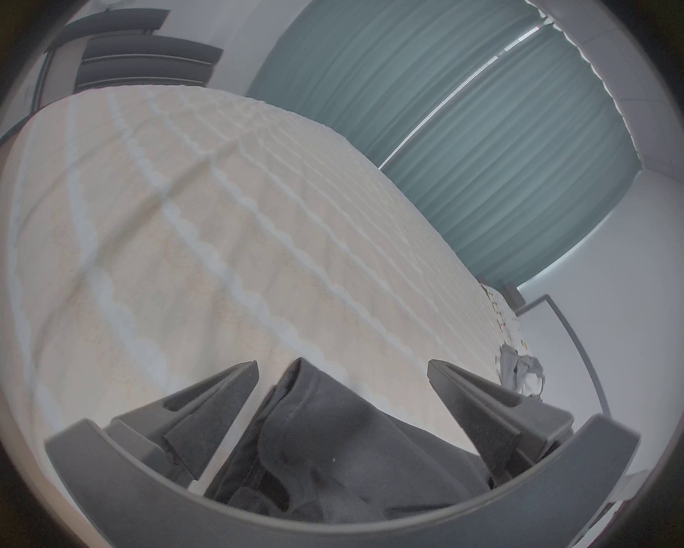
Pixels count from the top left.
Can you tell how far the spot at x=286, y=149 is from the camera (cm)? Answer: 33
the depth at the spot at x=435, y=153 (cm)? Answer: 116
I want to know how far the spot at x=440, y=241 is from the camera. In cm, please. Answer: 96
